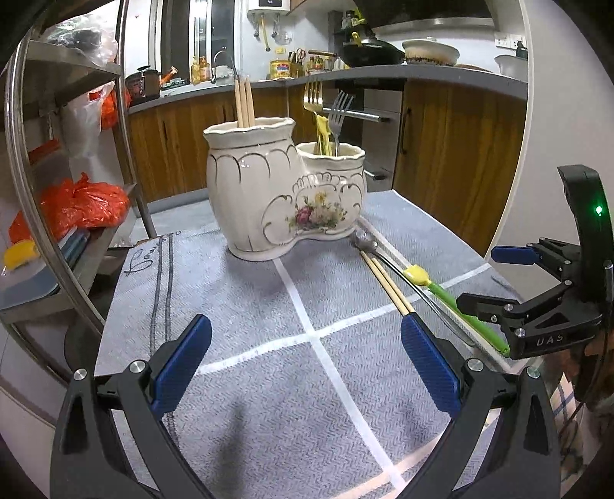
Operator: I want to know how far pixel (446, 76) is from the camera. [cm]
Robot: Estimated at 37.2 centimeters.
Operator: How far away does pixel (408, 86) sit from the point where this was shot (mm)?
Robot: Estimated at 523 millimeters.
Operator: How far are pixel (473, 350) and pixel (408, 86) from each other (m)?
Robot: Estimated: 0.705 meters.
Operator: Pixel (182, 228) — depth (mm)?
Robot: 1269 millimeters, roughly.
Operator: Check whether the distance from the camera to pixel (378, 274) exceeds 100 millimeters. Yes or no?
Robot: Yes
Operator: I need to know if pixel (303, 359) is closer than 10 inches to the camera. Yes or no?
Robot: Yes
